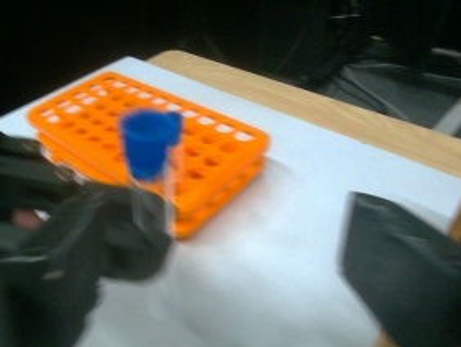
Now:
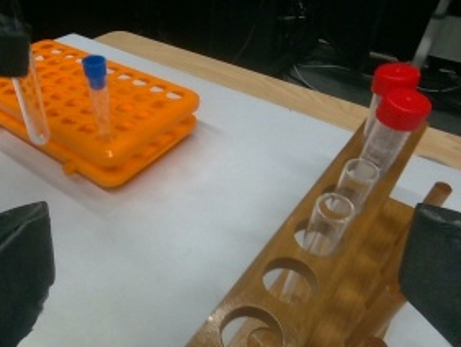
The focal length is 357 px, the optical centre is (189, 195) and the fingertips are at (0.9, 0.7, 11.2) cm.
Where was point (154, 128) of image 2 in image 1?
[227, 175]
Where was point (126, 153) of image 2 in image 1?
[200, 204]
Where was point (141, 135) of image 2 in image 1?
[214, 183]
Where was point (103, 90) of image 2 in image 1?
[178, 146]
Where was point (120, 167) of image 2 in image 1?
[191, 217]
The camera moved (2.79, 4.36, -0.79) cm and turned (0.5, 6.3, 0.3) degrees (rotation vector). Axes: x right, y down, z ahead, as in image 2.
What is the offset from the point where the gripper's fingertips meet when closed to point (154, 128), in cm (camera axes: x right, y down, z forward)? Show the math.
Match in image 1: (227, 175)
Lens distortion: small
With the camera's turn undone = (227, 175) rotated by (-0.5, -6.3, -0.3) degrees = (187, 178)
Disparity in y = 178 - 128 = 50 px
Pixels from centre = 178 - 195 = -17 px
Depth = (focal length * move down - pixels from centre * move ahead) / disparity = (357 * 4.36 - (-17) * (-0.79)) / 50 = (1556.52 - 13.43) / 50 = 1543.09 / 50 = 30.9 cm
Right of the camera = (x - centre x) * depth / focal length = (154 - 189) * 30.9 / 357 = -3.0 cm
Down from the camera = (y - centre y) * depth / focal length = (128 - 195) * 30.9 / 357 = -5.8 cm
From the fingertips = (right, down, depth) - fingertips = (-3.0, -5.8, 30.9) - (0.9, 0.7, 11.2) = (-3.9, -6.5, 19.7) cm
Between the fingers? no
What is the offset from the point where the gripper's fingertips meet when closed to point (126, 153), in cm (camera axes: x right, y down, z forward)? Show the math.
Match in image 1: (200, 204)
Lens distortion: small
With the camera's turn undone = (200, 204) rotated by (-0.5, -6.3, -0.3) degrees = (161, 207)
Disparity in y = 207 - 153 = 54 px
Pixels from centre = 207 - 195 = 12 px
Depth = (focal length * move down - pixels from centre * move ahead) / disparity = (357 * 4.36 - 12 * (-0.79)) / 54 = (1556.52 - (-9.48)) / 54 = 1566 / 54 = 29.0 cm
Right of the camera = (x - centre x) * depth / focal length = (126 - 189) * 29.0 / 357 = -5.1 cm
Down from the camera = (y - centre y) * depth / focal length = (153 - 195) * 29.0 / 357 = -3.4 cm
From the fingertips = (right, down, depth) - fingertips = (-5.1, -3.4, 29.0) - (0.9, 0.7, 11.2) = (-6.0, -4.1, 17.8) cm
Between the fingers? no
